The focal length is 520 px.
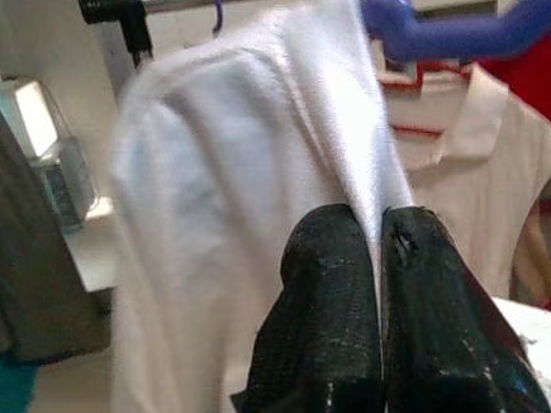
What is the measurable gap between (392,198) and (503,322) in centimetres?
3.3

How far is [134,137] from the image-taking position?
0.417 ft

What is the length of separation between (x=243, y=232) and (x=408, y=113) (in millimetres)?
439

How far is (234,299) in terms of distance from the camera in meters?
0.14

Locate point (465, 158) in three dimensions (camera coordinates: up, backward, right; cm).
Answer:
(4.7, -49.7, 19.1)

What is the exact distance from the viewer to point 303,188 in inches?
4.09

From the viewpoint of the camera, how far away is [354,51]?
0.10 m

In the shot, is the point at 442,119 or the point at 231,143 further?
the point at 442,119

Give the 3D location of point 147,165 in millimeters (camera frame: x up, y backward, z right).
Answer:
(10, -128, -30)

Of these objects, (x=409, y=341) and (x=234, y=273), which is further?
(x=234, y=273)

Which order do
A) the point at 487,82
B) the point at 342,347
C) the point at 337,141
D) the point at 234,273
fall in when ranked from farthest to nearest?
1. the point at 487,82
2. the point at 234,273
3. the point at 337,141
4. the point at 342,347

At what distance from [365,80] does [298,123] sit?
0.02 meters

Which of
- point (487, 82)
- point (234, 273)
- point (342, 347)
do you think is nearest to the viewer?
point (342, 347)

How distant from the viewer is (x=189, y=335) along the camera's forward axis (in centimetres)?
15.1

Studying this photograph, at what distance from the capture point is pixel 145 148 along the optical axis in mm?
127

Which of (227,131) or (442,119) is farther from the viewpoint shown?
(442,119)

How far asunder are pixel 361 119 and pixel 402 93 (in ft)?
1.48

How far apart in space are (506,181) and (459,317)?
0.48 meters

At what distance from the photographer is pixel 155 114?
0.403ft

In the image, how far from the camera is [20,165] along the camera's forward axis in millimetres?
1113

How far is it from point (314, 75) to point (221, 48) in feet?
0.08

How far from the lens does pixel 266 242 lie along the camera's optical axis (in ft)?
0.40

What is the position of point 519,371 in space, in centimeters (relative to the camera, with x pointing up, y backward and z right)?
(-2.0, -5.9, 2.9)
